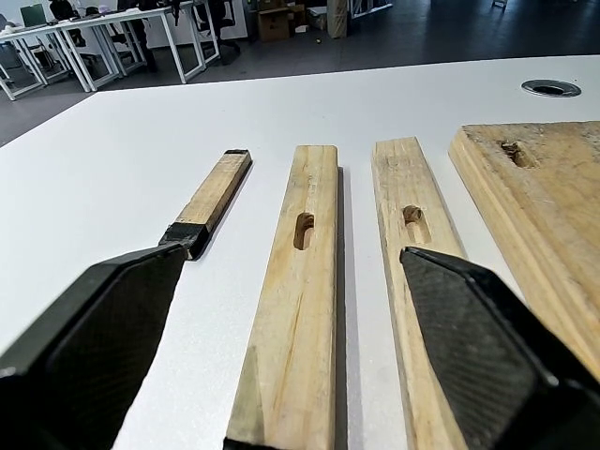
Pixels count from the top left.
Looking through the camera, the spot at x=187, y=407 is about 12.3 centimetres away.
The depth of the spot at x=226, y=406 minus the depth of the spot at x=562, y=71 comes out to -24.2 centimetres.
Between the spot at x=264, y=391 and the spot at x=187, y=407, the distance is 4.7 centimetres.
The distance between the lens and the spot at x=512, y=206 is 15.6 centimetres.
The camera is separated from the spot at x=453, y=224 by 18.5 centimetres.
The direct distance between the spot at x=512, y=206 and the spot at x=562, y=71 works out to 36.6 centimetres.
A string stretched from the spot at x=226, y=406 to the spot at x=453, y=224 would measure 16.7 centimetres.
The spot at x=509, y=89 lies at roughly 33.7 centimetres from the camera.
